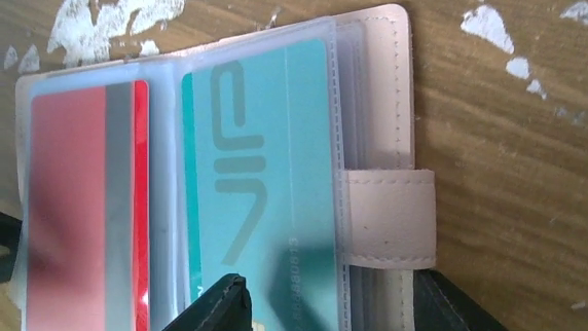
Moving the teal credit card @ (257,114) only sideways to close the gap with the red credit card @ (87,177), does it go left or right?
left
Compared with the spot now at the image centre, does the red credit card @ (87,177) slip out of the picture later or earlier when the camera turns left?
later
Which of the red credit card @ (87,177) or the teal credit card @ (257,114) sits with a smaller gap to the image's upper border?
the teal credit card
In top-left-origin pixel coordinates, is the y of the teal credit card @ (257,114) minus the y of the red credit card @ (87,177) positive or negative?
negative
